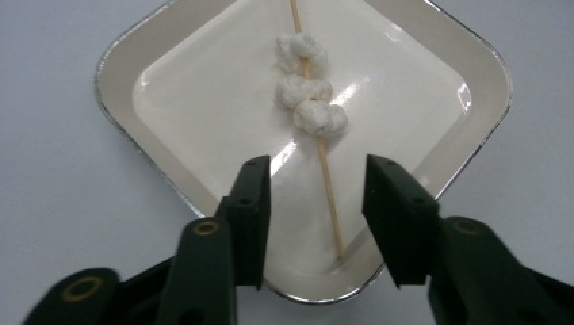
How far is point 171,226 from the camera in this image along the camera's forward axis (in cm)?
12.8

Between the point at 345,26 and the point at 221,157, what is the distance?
9.9 centimetres

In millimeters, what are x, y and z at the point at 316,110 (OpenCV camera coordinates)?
(12, -22, 126)

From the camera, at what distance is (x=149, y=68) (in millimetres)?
147

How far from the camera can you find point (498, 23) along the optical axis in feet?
0.56

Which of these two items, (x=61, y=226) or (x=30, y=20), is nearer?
(x=61, y=226)

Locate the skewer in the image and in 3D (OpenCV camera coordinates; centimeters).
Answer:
(318, 140), at (1.5, -1.1, 14.0)

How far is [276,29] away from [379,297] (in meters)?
0.14

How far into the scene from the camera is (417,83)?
152 millimetres

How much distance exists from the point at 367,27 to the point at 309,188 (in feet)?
0.32

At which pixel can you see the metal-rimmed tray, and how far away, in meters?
(127, 50), 0.135 meters

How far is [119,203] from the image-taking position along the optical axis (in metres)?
0.13

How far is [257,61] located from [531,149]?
0.15 m

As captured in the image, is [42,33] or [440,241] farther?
[42,33]

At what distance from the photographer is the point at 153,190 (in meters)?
0.13

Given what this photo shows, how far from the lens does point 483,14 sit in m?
0.17

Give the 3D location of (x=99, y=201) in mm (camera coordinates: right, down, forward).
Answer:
(-83, 17, 130)

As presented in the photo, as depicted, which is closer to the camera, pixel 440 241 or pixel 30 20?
pixel 440 241

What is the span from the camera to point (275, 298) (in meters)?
0.12
